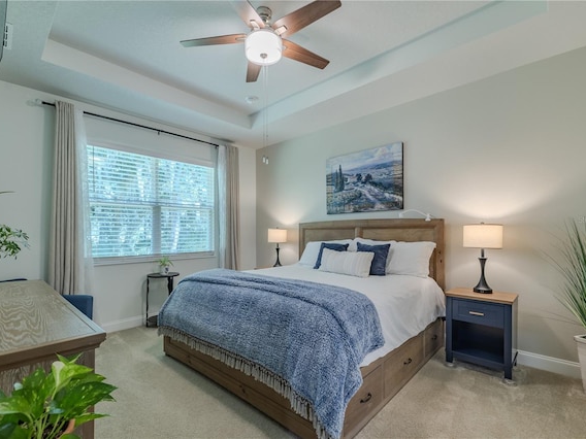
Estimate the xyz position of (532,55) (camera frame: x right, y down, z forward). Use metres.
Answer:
(2.13, -1.46, 2.74)

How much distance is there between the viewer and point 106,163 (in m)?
3.73

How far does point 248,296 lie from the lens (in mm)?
2237

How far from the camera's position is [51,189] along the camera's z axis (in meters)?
3.25

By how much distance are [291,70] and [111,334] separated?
3704 millimetres

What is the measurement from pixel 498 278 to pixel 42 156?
4953 mm

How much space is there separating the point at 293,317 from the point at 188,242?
3133 mm

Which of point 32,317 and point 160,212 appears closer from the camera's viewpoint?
point 32,317

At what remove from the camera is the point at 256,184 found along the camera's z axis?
5553 mm

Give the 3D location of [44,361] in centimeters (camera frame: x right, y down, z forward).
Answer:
(-74, 42, 87)

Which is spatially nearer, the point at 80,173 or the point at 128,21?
the point at 128,21

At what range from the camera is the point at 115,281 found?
3.76 m

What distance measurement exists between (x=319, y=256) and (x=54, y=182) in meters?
3.11

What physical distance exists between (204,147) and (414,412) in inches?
168

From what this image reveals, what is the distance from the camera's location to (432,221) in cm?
338

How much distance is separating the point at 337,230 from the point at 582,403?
2.74m

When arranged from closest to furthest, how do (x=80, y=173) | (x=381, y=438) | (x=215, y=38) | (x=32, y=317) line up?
(x=32, y=317) → (x=381, y=438) → (x=215, y=38) → (x=80, y=173)

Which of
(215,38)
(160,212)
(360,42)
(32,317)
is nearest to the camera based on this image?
(32,317)

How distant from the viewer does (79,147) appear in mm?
3395

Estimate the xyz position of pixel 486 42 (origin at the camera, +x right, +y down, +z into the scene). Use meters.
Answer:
(1.59, -1.46, 2.53)

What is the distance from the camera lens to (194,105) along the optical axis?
12.5ft

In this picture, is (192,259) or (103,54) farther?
(192,259)

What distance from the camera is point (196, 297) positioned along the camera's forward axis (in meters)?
2.60
